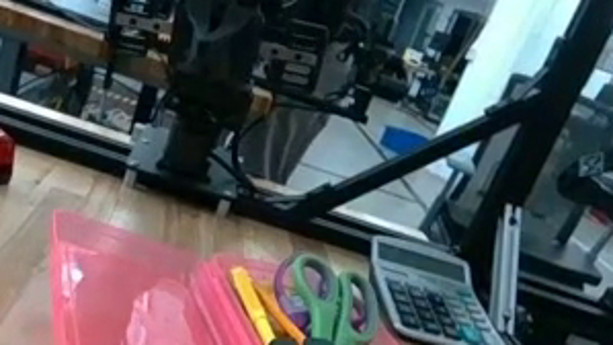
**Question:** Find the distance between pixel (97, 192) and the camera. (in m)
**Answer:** Its depth is about 0.668 m.

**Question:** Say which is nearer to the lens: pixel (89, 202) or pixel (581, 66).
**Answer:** pixel (89, 202)

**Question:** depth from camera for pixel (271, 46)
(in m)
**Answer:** 0.593 m from the camera.

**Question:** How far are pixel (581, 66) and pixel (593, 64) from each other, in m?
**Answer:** Around 0.013 m, point to point.

